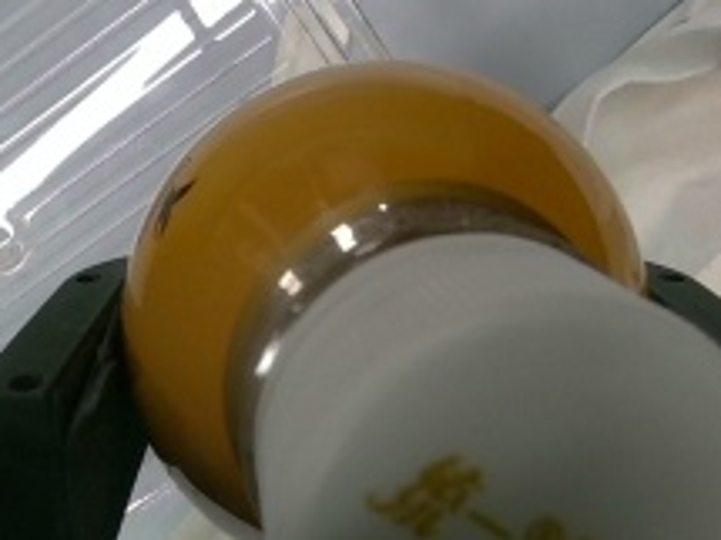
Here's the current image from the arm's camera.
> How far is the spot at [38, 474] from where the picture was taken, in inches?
2.7
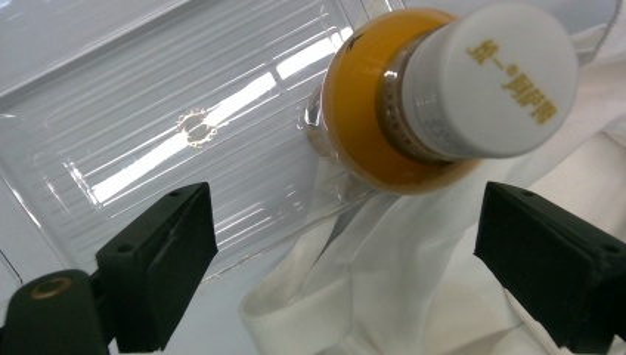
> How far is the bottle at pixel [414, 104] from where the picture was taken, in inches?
2.9
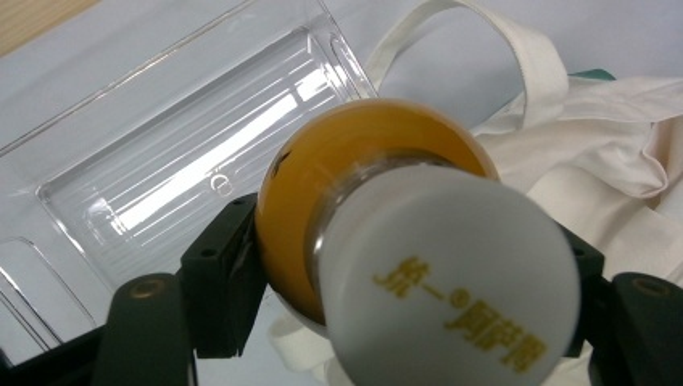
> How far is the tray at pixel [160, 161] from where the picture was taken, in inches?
10.9
